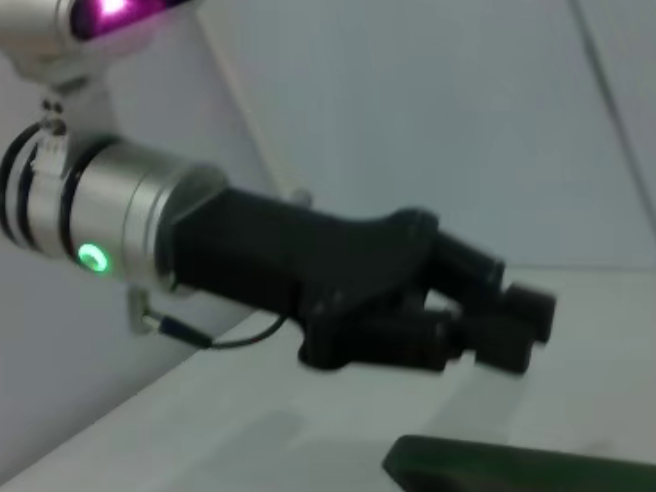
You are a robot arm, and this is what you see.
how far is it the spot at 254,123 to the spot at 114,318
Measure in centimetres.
21 cm
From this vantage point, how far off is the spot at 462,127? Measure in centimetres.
76 cm
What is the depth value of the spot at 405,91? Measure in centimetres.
79 cm
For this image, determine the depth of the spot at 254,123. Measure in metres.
0.95 m
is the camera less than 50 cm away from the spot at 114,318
No
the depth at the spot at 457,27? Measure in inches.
28 in
